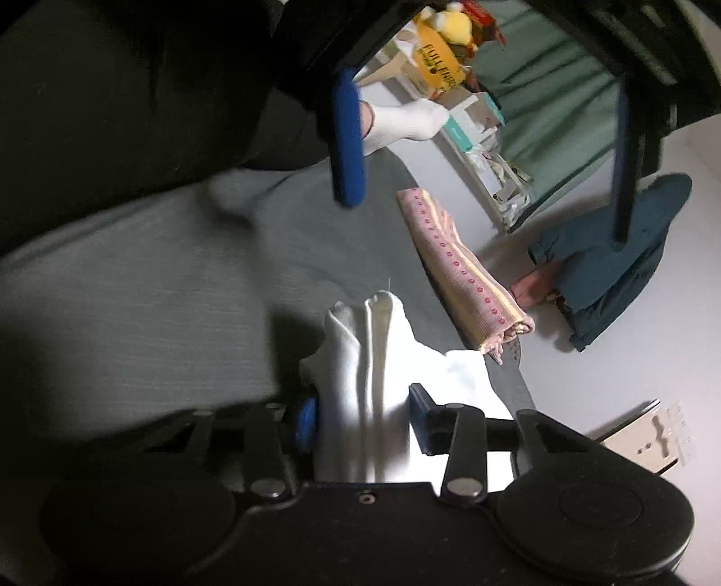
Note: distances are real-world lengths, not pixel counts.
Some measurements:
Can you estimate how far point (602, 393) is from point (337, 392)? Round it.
1.7 m
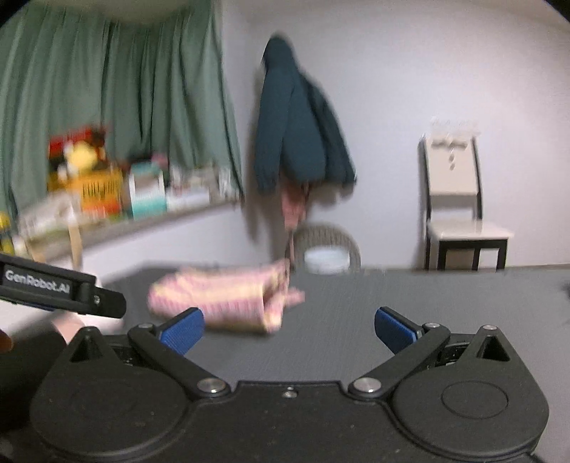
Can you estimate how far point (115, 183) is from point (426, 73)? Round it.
1.8 m
